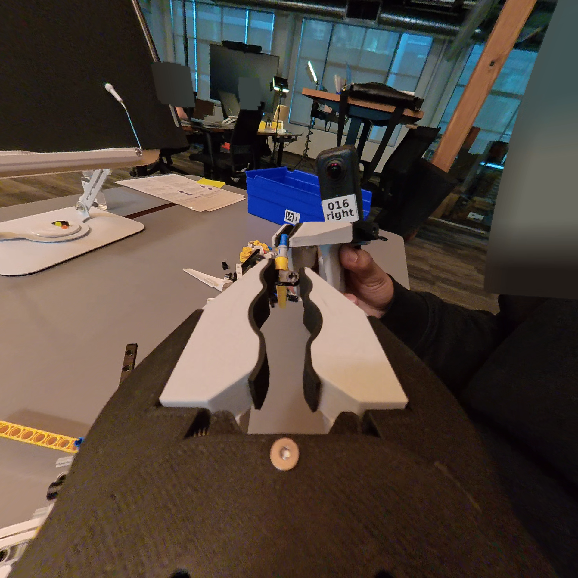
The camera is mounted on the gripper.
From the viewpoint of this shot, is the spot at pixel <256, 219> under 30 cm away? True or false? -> false
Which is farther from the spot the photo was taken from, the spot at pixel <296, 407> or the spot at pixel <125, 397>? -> The spot at pixel <296, 407> is the more distant one.
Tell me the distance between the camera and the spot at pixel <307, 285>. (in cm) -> 11.7 cm from the camera.
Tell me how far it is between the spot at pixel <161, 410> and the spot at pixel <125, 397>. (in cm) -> It's about 1.1 cm.
